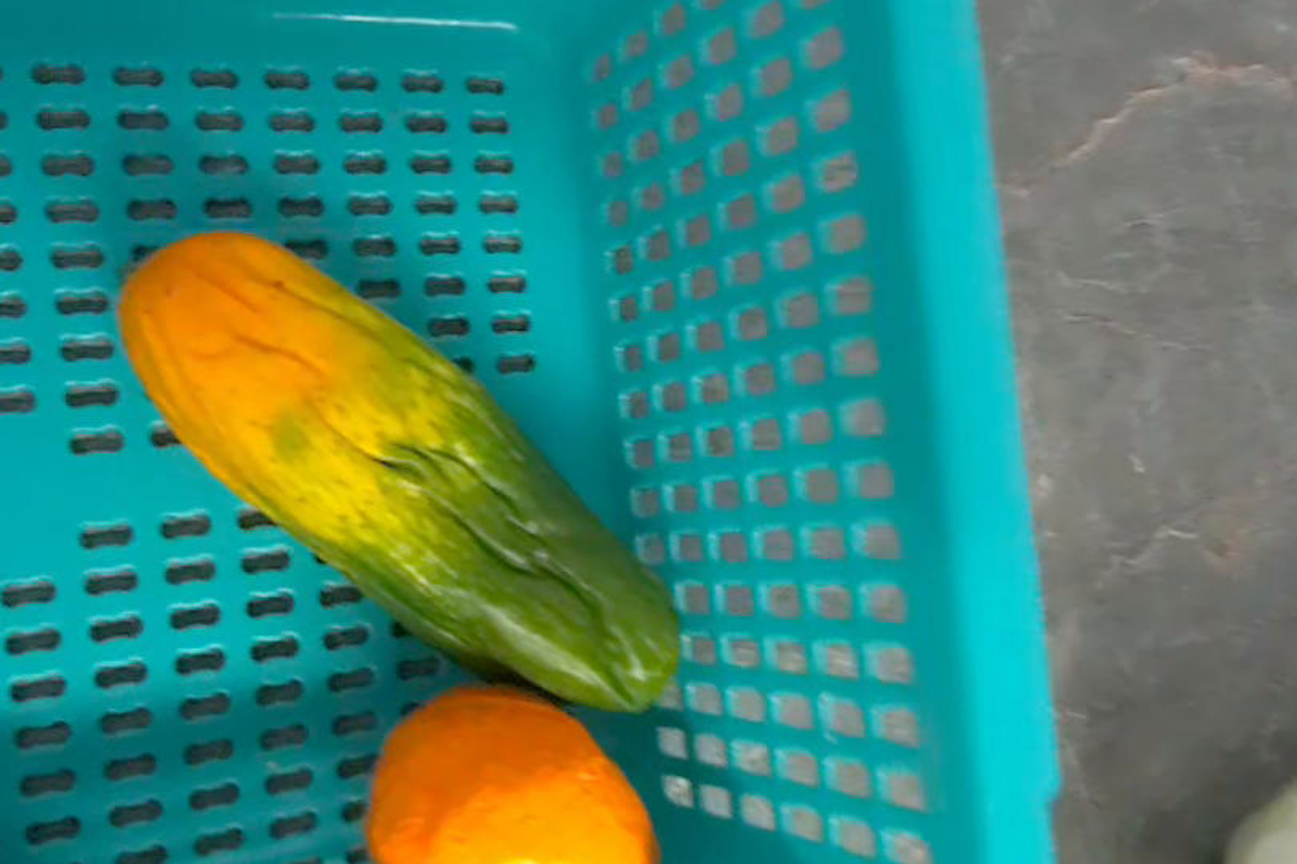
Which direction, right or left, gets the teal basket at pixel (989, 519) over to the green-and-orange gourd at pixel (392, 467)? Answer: left
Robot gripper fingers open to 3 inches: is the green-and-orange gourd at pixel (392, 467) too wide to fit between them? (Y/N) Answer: N
